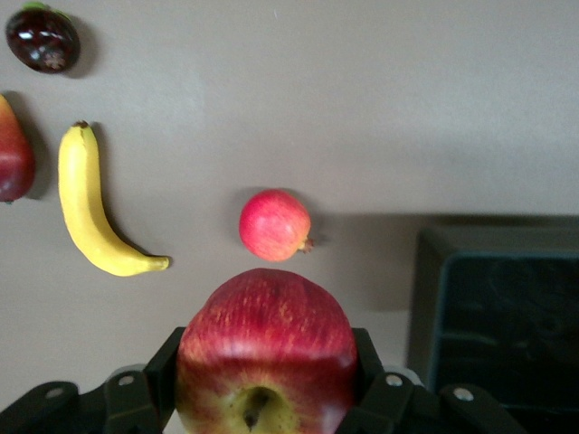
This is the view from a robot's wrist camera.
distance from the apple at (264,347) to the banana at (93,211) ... 369 millimeters.
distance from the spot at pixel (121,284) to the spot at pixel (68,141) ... 189 millimeters.
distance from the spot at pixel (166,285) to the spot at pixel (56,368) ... 216 millimeters.
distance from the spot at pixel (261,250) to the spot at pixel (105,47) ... 280 millimeters.
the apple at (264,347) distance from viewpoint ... 114 millimeters.
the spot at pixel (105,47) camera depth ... 380 millimeters.
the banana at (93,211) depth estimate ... 404 millimeters.
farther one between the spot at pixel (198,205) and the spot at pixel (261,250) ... The spot at pixel (198,205).
